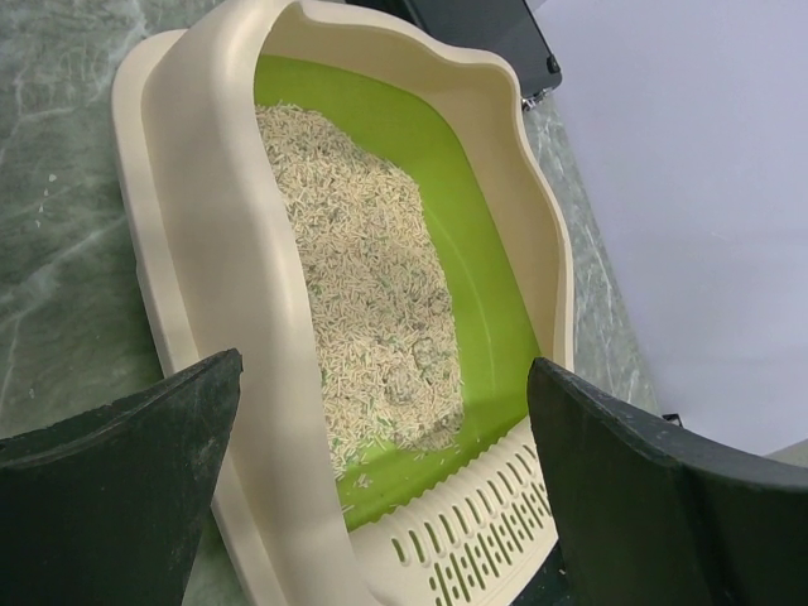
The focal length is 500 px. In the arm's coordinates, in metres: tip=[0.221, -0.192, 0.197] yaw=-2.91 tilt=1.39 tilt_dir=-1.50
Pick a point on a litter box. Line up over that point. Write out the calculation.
Litter box: pixel (450, 527)
Going straight down, the gripper lands at: (280, 401)
Offset right in the image ≈ 0.132 m
Offset up in the image ≈ -0.040 m
Image right, in the arm's axes = (cos(yaw), sin(yaw)) = (cos(-2.91), sin(-2.91)) = (-0.973, -0.230)
Image up, in the arm's axes = (-sin(yaw), cos(yaw)) = (0.230, -0.973)
Move = offset right * image right + offset up * image up = 0.132 * (-0.973, -0.230) + (-0.040) * (0.230, -0.973) = (-0.138, 0.009) m
New position = tip + move = (0.221, -0.192) + (-0.138, 0.009) = (0.083, -0.183) m
Distance to move = sqrt((-0.138)^2 + 0.009^2) = 0.138 m
Lined up to begin with (within 0.02 m)? 0.138 >= 0.02, so no
